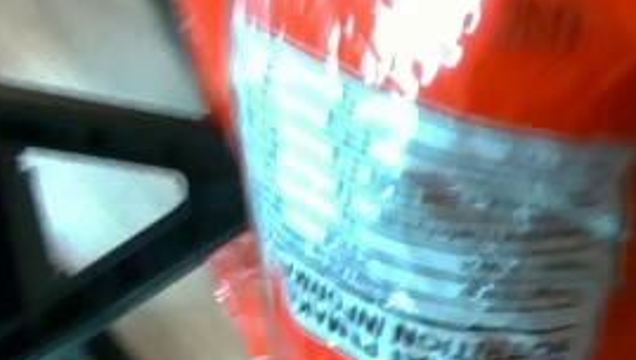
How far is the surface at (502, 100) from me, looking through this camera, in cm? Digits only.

6.0

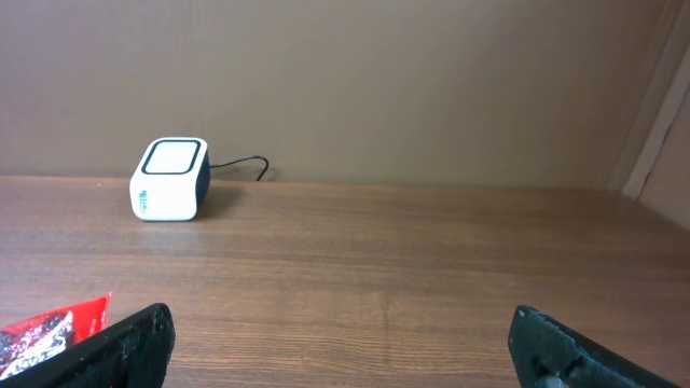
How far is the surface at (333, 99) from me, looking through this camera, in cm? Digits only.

57.4

